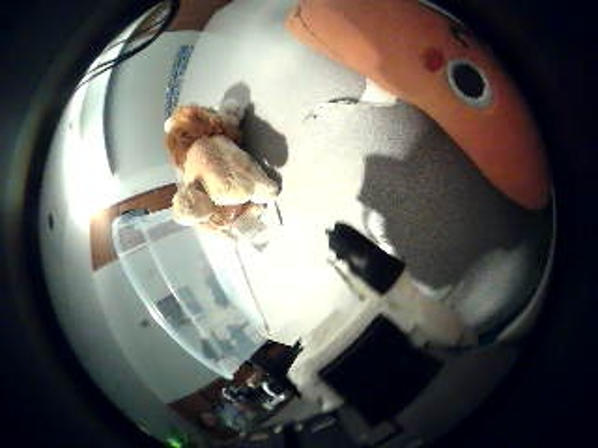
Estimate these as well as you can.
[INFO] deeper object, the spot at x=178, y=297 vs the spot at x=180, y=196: spot at x=178, y=297
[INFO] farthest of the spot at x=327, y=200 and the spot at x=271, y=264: spot at x=271, y=264
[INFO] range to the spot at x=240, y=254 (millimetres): 245
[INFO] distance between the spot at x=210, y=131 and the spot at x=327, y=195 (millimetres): 106
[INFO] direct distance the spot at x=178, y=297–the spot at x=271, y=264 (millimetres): 461
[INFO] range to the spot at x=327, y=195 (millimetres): 96
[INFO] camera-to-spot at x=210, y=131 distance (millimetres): 90
